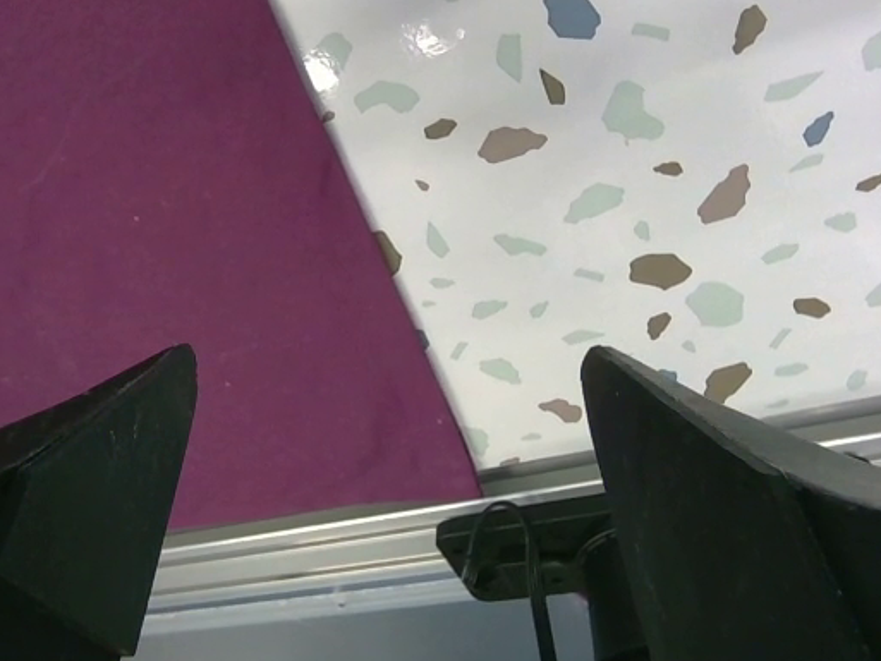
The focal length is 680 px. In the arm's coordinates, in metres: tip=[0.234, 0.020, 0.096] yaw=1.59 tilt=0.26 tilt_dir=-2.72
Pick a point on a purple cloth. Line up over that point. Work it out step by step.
Purple cloth: pixel (90, 177)
Going straight down, the gripper lands at: (420, 170)
Offset right in the image ≈ -0.115 m
Offset up in the image ≈ -0.007 m
Image right, in the arm's axes = (cos(yaw), sin(yaw)) = (cos(1.59), sin(1.59)) = (-0.019, 1.000)
Image up, in the arm's axes = (-sin(yaw), cos(yaw)) = (-1.000, -0.019)
Move = offset right × image right + offset up × image up = -0.115 × (-0.019, 1.000) + (-0.007) × (-1.000, -0.019) = (0.009, -0.115) m
Target = tip + move = (0.234, 0.020) + (0.009, -0.115) = (0.243, -0.095) m
Distance to move = √(0.009² + (-0.115)²) = 0.115 m
Lined up already (within 0.02 m)? 0.115 ≥ 0.02, so no
